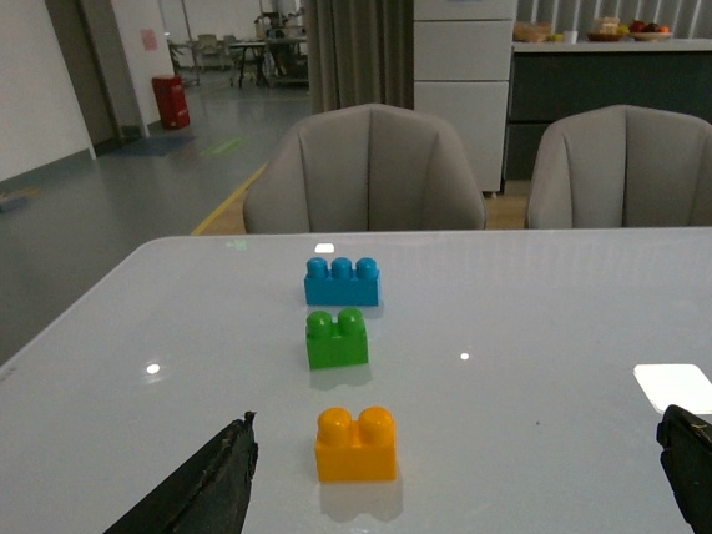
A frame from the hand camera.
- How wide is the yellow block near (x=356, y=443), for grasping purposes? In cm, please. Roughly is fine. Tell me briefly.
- Measured across, the yellow block near (x=356, y=443) comes to 6 centimetres.
